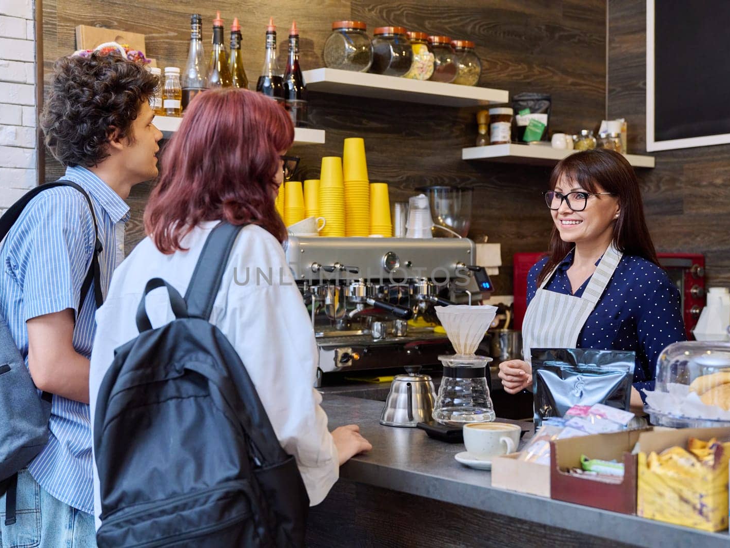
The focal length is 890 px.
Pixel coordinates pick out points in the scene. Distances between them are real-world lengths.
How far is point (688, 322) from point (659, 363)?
2.44 metres

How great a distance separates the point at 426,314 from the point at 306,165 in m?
0.74

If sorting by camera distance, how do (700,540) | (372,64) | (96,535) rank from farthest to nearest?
1. (372,64)
2. (96,535)
3. (700,540)

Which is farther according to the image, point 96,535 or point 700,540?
point 96,535

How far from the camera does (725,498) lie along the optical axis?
4.15 feet

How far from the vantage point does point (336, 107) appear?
353cm

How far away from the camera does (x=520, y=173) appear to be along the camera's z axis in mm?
4169

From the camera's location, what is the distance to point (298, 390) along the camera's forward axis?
1.36 metres

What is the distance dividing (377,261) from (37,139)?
1194 millimetres

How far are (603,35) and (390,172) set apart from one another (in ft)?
5.09

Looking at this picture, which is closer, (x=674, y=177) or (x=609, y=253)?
(x=609, y=253)

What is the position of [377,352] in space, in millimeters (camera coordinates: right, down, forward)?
(41, 263, 3007)

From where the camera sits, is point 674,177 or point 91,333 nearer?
point 91,333

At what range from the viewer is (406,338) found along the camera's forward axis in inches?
123

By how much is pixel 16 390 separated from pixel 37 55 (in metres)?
1.53

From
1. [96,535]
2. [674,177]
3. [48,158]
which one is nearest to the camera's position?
[96,535]

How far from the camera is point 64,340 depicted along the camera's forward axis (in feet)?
5.35

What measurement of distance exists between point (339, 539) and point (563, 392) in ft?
2.09

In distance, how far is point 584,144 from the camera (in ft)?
13.2

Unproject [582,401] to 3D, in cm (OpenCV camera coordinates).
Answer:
(43, 25, 175)

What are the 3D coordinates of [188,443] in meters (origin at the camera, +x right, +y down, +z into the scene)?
(-0.26, 0.25, 1.32)

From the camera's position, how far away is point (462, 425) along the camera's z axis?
1903 millimetres

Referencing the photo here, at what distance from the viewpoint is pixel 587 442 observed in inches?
56.7
